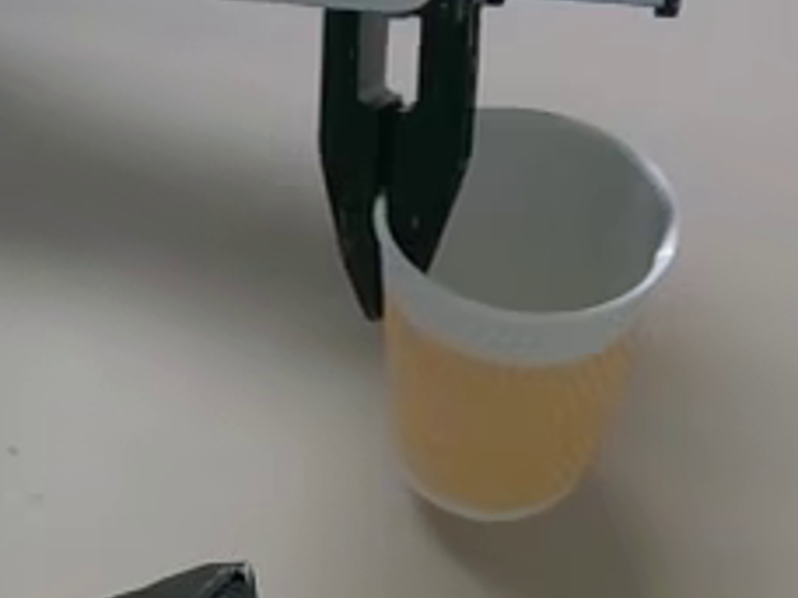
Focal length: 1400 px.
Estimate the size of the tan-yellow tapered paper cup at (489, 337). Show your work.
Physical span ≈ 10.7 cm
Edges: (428, 497), (574, 119)
Apparent span = √((574 − 428)² + (497 − 119)²) = 405 px
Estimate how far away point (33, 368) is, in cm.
38.4
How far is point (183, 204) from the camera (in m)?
0.42
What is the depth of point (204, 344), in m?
0.40
